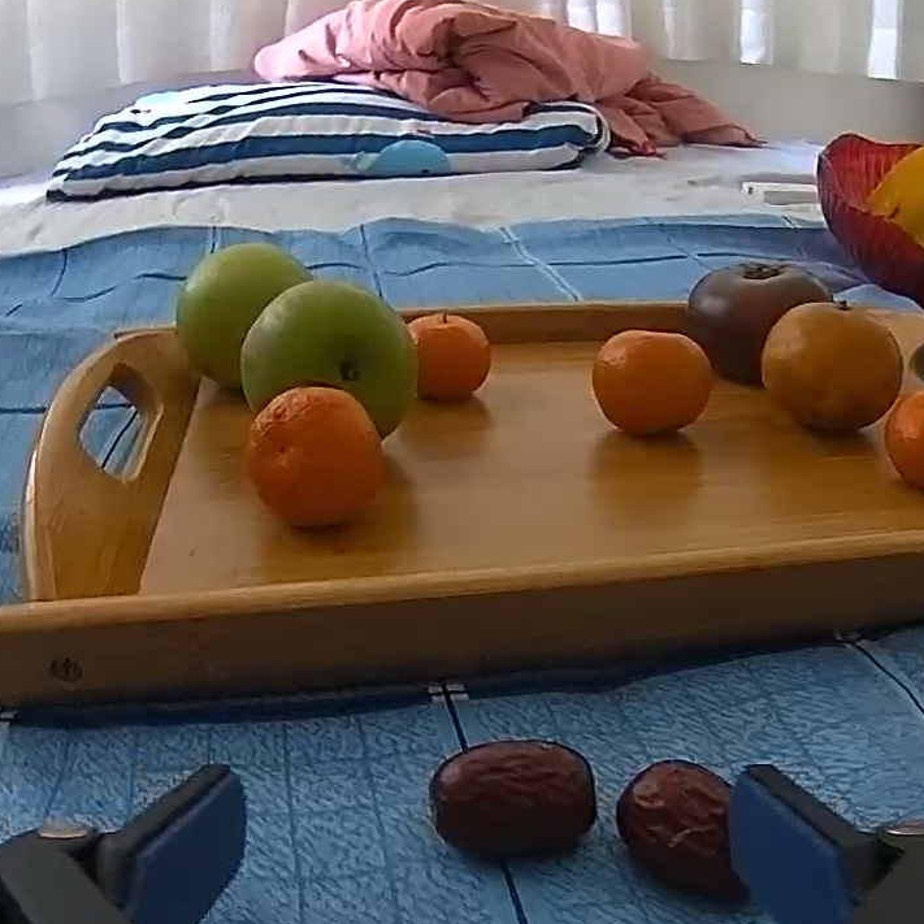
The straight-line distance between the red bowl at (886, 255) and the small orange at (316, 454) is 46.1 centimeters.
The width of the small orange at (316, 454) is 3.8 centimeters.
Along the camera's viewing axis, the striped pillow is 110.7 centimeters out.
